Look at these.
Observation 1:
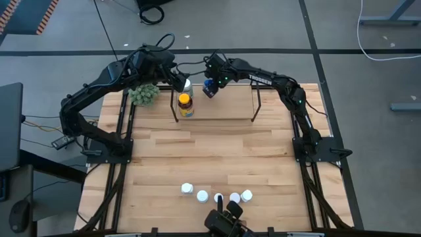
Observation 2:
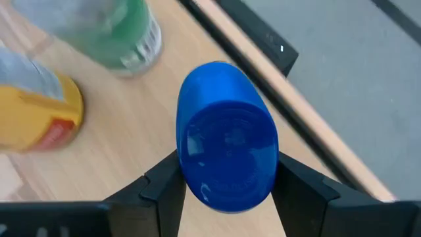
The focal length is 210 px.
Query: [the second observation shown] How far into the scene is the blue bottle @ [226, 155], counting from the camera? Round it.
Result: 3 in
